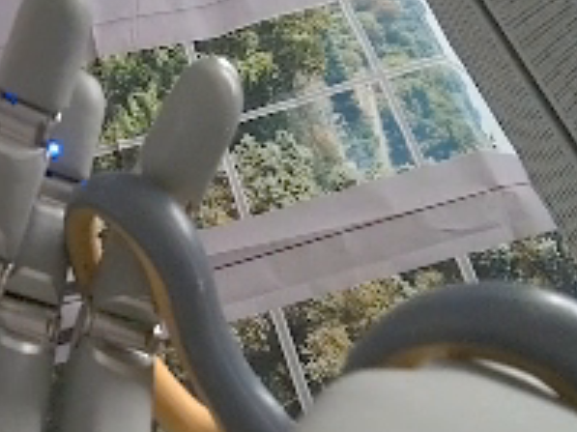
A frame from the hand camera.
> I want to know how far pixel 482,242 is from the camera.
Roughly 0.766 metres from the viewpoint.
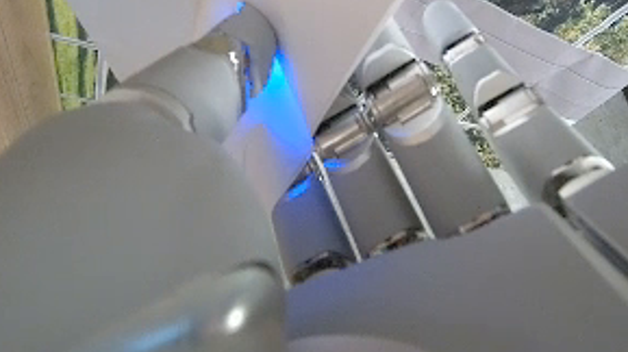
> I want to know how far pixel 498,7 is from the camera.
Roughly 0.594 metres from the viewpoint.
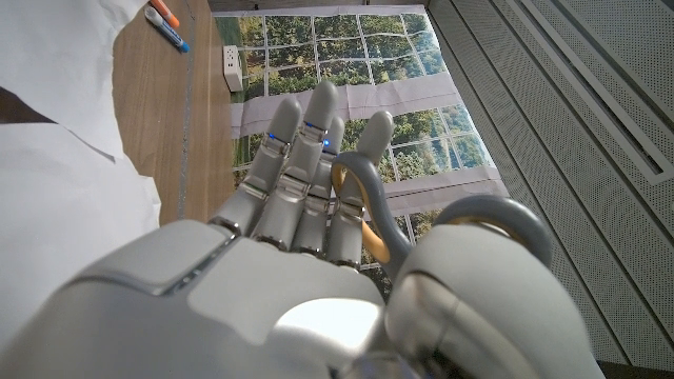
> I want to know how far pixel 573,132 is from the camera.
Roughly 1.156 metres from the viewpoint.
